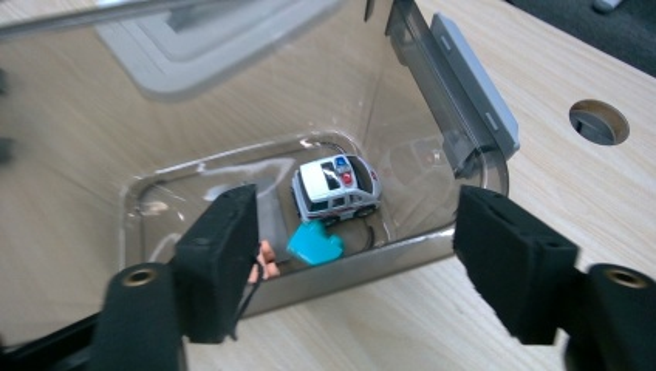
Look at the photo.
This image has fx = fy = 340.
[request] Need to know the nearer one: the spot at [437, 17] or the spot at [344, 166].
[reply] The spot at [437, 17]
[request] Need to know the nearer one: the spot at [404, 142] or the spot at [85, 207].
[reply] The spot at [404, 142]
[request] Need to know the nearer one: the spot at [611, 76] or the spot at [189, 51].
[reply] The spot at [189, 51]
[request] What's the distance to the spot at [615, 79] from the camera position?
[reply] About 12.5 inches
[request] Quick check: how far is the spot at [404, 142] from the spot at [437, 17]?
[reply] About 2.8 inches
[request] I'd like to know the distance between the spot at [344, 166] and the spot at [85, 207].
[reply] About 8.2 inches
